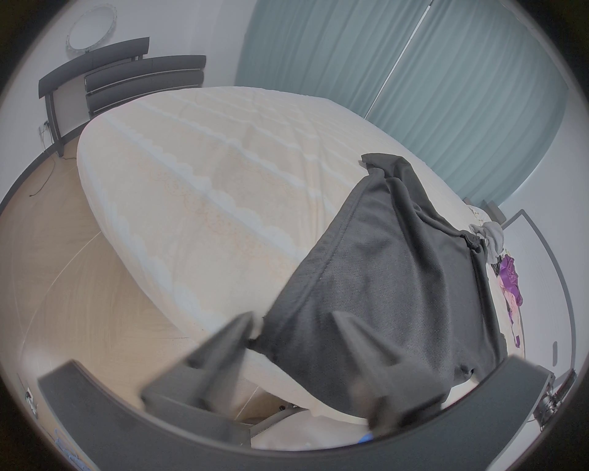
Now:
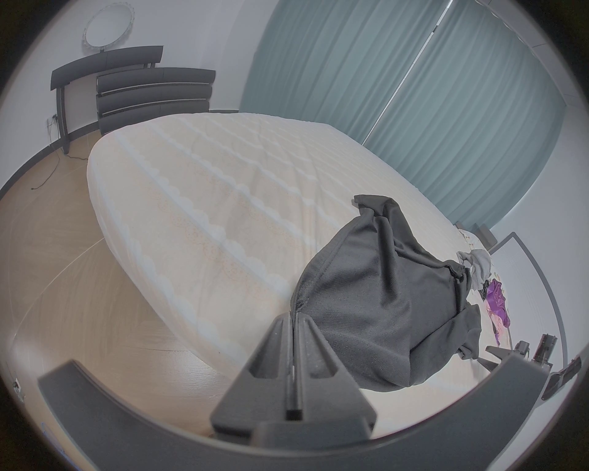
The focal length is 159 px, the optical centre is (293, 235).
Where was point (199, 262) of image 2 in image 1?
[178, 215]
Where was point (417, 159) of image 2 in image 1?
[422, 132]
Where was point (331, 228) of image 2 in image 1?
[339, 183]
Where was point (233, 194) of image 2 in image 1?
[223, 148]
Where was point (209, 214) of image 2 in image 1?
[193, 167]
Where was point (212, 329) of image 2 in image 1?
[189, 297]
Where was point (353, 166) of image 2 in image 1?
[357, 133]
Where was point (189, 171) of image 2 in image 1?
[175, 132]
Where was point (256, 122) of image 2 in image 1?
[250, 93]
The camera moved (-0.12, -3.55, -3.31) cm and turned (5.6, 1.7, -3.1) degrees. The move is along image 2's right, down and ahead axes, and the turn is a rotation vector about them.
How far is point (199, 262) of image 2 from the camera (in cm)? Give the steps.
Match in image 1: (178, 215)
Lens distortion: too large to triangulate
Depth by eye ≈ 13.6 cm
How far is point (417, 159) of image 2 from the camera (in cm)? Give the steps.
Match in image 1: (422, 132)
Lens distortion: too large to triangulate
Depth by eye ≈ 116.0 cm
